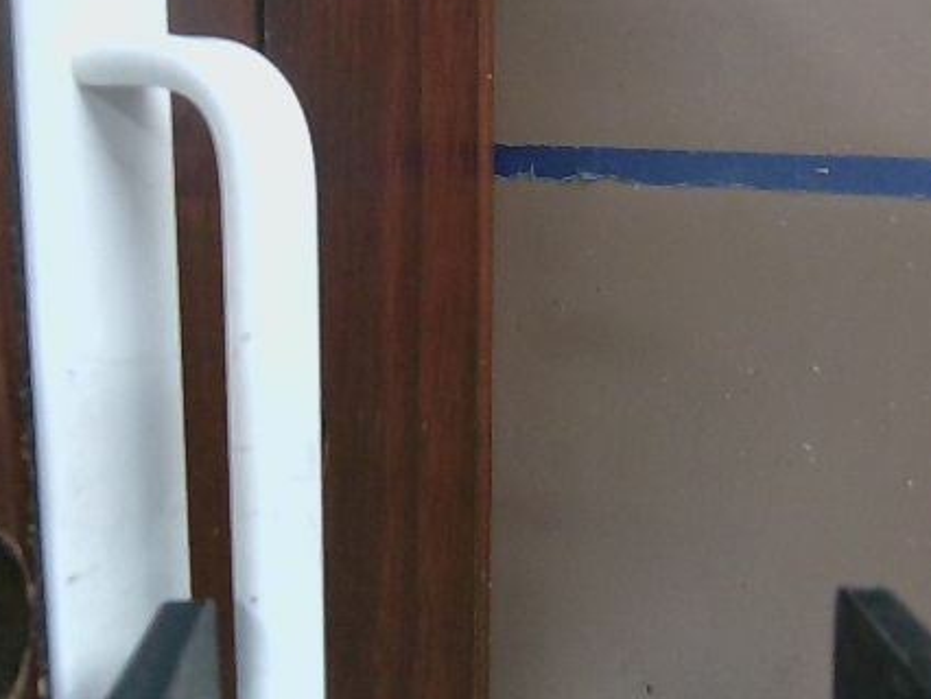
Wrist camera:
Fingertips to the white bar handle near (254, 378): how far in millimeters?
Answer:
~61 millimeters
